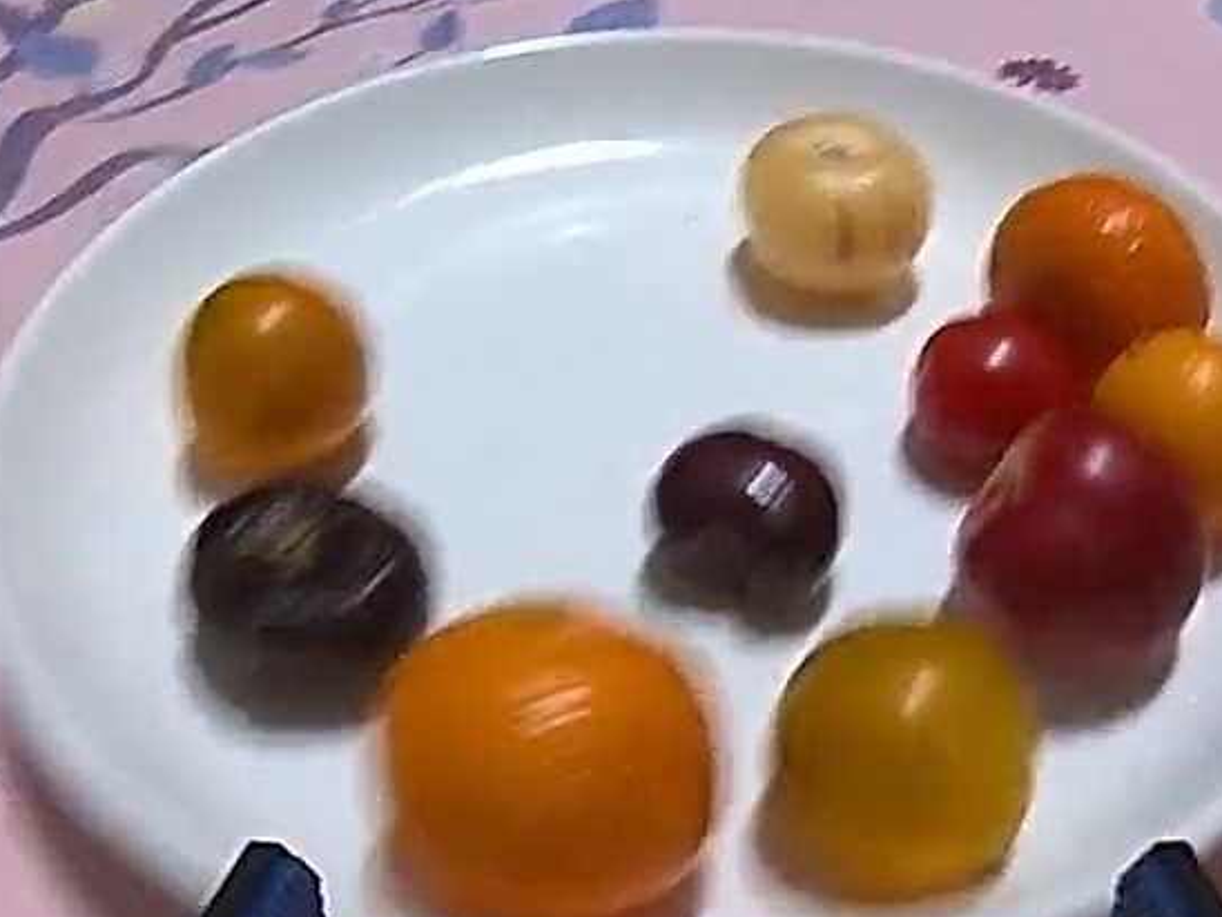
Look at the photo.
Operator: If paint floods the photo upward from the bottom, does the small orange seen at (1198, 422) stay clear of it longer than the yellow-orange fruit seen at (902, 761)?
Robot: Yes
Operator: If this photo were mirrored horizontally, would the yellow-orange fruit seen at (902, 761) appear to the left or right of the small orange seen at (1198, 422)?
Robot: Right
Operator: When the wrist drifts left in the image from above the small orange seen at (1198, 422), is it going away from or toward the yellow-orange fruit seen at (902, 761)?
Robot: Toward
